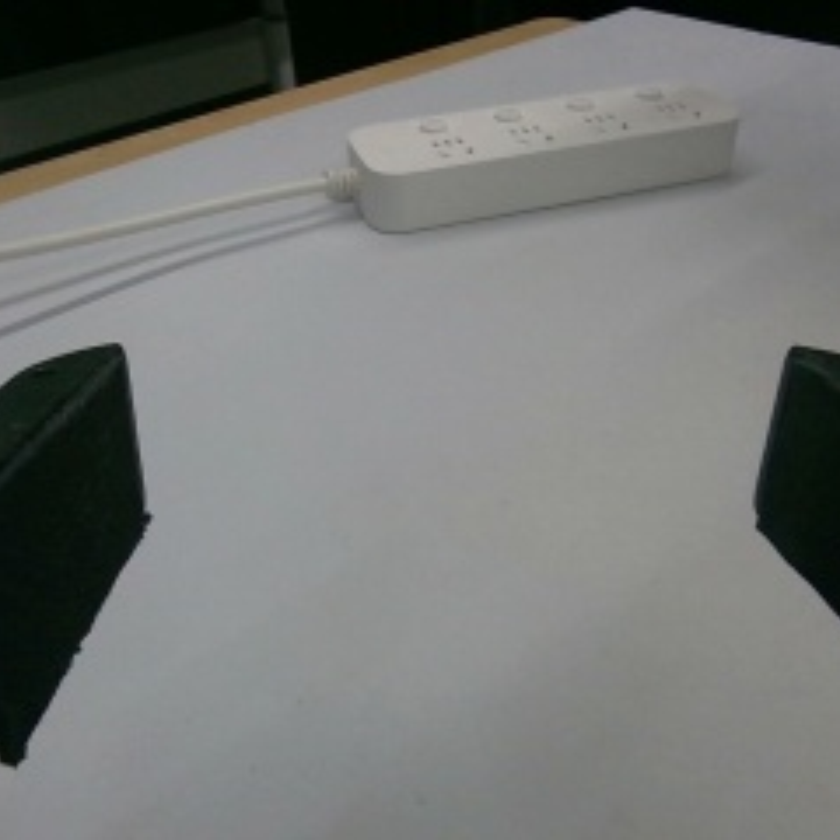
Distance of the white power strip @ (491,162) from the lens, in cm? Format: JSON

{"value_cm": 36.3}

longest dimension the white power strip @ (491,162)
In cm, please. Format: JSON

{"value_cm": 19.4}

